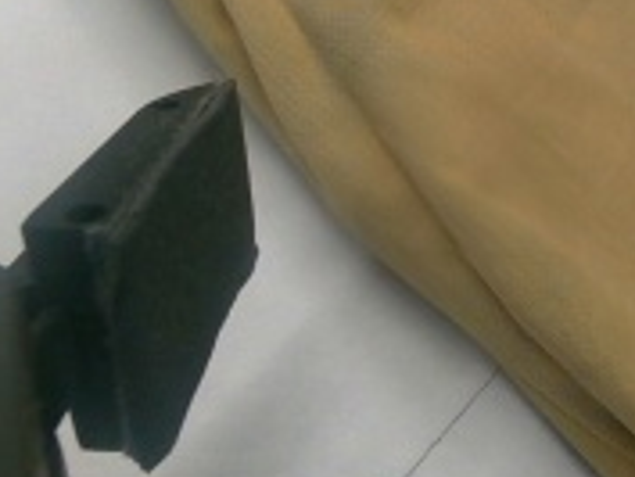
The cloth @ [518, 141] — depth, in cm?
Estimated at 13.5 centimeters.
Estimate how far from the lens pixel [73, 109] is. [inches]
6.6 inches from the camera.
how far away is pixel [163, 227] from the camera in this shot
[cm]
The depth is 8.6 centimeters.
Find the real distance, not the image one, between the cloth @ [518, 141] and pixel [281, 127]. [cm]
I'd say 4.7 centimeters.
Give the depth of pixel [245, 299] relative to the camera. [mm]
Pixel [245, 299] sits about 153 millimeters away.
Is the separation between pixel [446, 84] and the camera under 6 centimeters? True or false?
false
